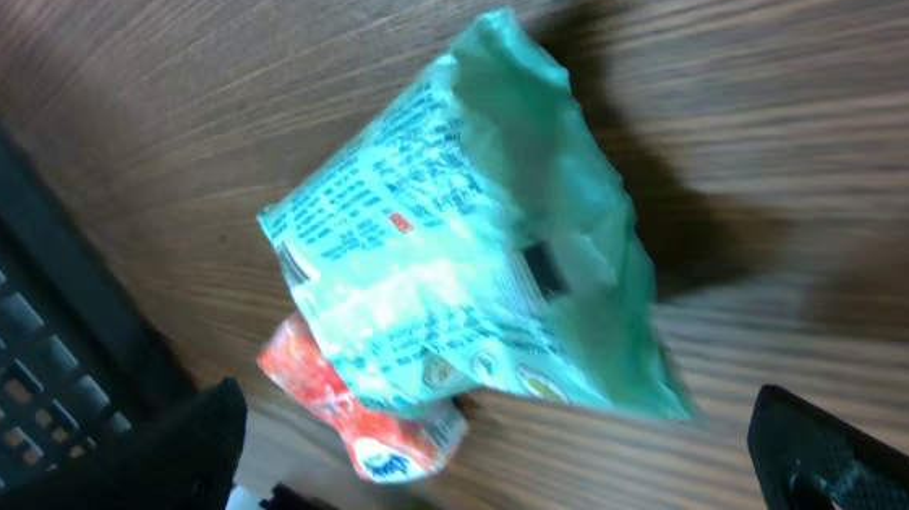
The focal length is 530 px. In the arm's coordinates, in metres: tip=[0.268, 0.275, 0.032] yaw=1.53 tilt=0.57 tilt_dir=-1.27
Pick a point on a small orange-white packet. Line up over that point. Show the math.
Small orange-white packet: at (399, 450)
Spot straight below the gripper: (530, 361)
Gap right in the picture ≈ -0.052 m
Gap up in the picture ≈ -0.086 m
Picture right, in the arm's axes = (cos(yaw), sin(yaw)) = (cos(1.53), sin(1.53)) = (0.041, 0.999)
Picture up, in the arm's axes = (-sin(yaw), cos(yaw)) = (-0.999, 0.041)
Move = gap right · picture right + gap up · picture up = -0.052 · (0.041, 0.999) + (-0.086) · (-0.999, 0.041) = (0.084, -0.055) m
Goal = tip + move = (0.268, 0.275) + (0.084, -0.055) = (0.352, 0.220) m
Length of the move = √(0.084² + (-0.055)²) = 0.100 m
Lined up before moving (within 0.02 m)? 0.100 ≥ 0.02, so no
